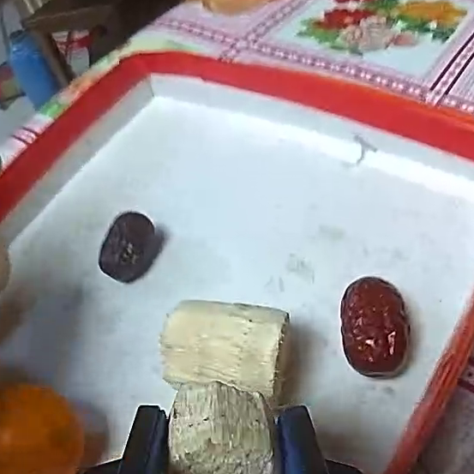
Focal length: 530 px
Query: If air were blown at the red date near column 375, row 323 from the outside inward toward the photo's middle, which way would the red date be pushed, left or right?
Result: Left
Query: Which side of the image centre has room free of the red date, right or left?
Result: Left
